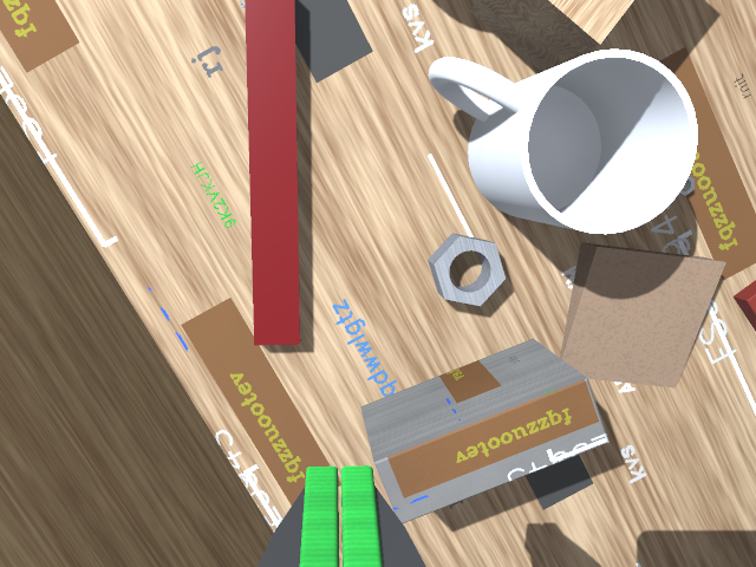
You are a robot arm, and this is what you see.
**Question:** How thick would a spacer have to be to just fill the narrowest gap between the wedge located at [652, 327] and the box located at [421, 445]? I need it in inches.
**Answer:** 0.2

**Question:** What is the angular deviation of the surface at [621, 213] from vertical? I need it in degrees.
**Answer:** 0

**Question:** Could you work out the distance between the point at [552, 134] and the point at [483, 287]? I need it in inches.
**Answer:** 3.3

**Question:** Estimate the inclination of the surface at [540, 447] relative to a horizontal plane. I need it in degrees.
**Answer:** 0

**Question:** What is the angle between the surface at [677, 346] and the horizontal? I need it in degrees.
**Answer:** 15

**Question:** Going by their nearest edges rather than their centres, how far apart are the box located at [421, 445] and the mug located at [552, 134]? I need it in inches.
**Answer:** 2.5

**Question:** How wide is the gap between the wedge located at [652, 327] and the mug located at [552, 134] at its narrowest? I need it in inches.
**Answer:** 0.8

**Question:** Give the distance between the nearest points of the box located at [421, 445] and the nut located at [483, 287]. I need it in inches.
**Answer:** 1.3

